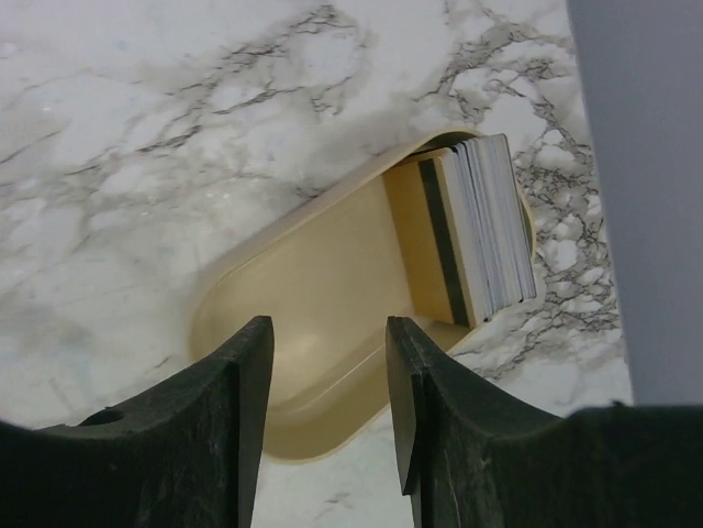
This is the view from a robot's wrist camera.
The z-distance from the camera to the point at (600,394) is 0.358 m.
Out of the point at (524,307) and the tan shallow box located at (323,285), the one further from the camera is the point at (524,307).
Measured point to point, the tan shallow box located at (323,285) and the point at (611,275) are 0.230 m apart.
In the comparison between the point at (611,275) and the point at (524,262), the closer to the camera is the point at (524,262).
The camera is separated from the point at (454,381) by 0.092 m.
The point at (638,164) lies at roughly 0.339 m from the camera.
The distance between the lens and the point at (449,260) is 0.237 m.
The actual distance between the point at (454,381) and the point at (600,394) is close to 0.325 m.
